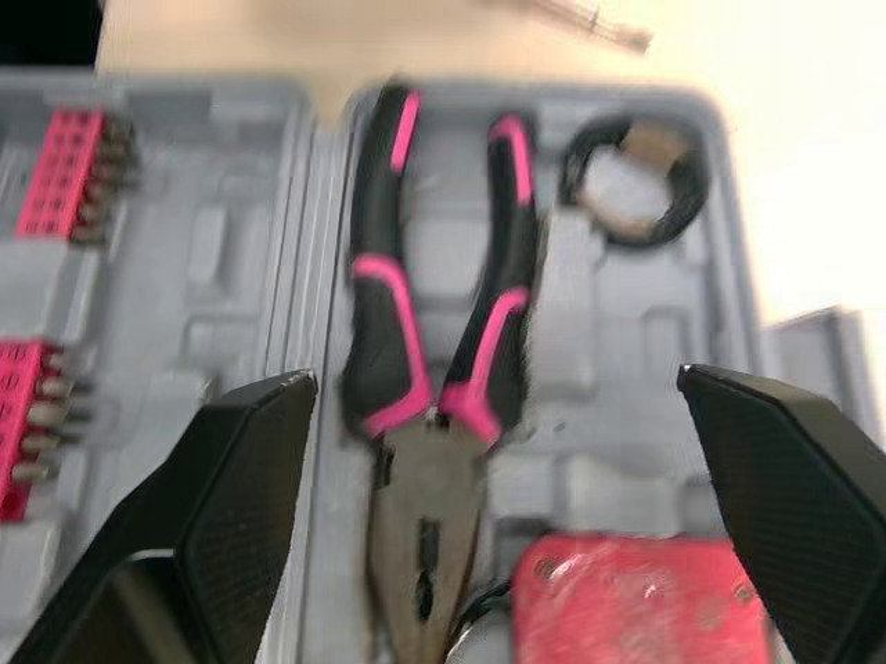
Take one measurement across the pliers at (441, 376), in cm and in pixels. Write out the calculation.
Actual size: about 5.0 cm
Opposite edges: (345, 370), (526, 383)
Size in pixels = sqrt((526 - 345)^2 + (383 - 370)^2) = 181 px
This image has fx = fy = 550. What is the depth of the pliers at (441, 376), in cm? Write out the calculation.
Distance = focal length * actual size / size in pixels = 550 * 5.0 / 181 = 15.2 cm
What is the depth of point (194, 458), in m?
0.06
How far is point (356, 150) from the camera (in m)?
0.18
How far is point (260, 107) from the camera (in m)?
0.18
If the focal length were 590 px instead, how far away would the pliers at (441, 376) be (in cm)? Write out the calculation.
Distance = focal length * actual size / size in pixels = 590 * 5.0 / 181 = 16.3 cm
